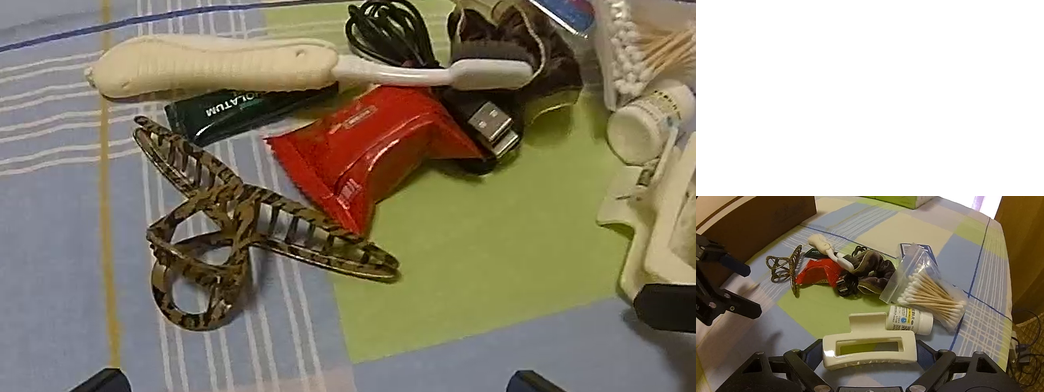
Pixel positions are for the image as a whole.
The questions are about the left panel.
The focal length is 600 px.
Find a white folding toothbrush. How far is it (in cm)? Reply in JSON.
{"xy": [283, 68], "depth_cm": 21.6}
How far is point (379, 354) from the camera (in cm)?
19.1
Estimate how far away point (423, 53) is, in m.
0.239
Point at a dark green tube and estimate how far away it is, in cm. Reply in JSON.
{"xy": [244, 112], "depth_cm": 22.5}
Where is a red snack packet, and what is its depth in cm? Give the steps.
Position in the image: (379, 157)
Endpoints: (303, 195), (443, 105)
Span in pixels = √((443 - 303)² + (195 - 105)²) = 166 px
True span ≈ 6.0 cm
Depth = focal length × true span / span in pixels = 600 × 6.0 / 166 = 21.7 cm
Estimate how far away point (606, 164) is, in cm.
23.8
